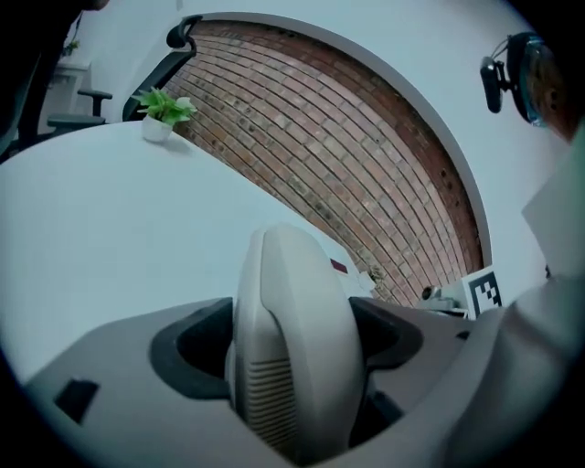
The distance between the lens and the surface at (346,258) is 19 in.
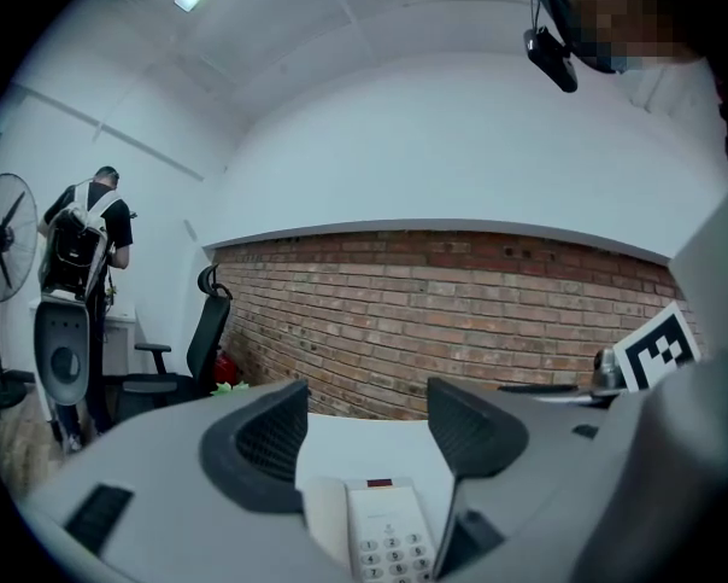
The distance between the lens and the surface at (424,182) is 24 in.
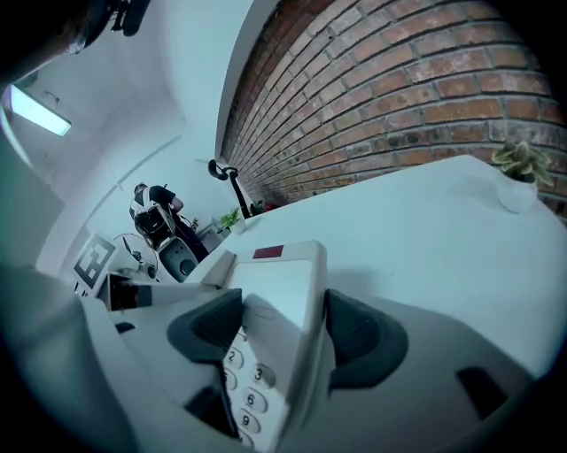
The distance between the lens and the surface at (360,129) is 14 in.
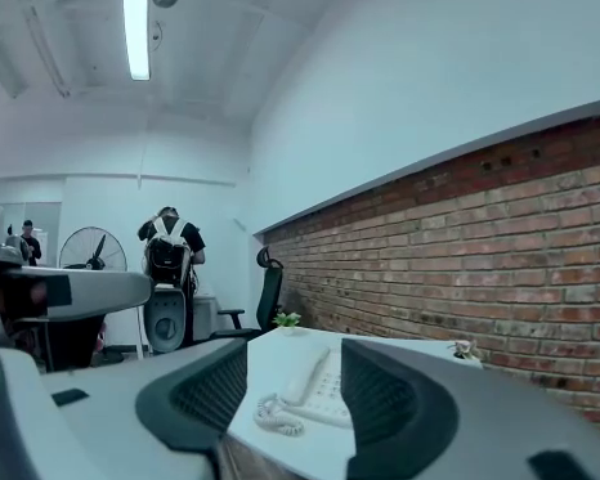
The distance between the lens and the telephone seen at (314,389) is 14 in.
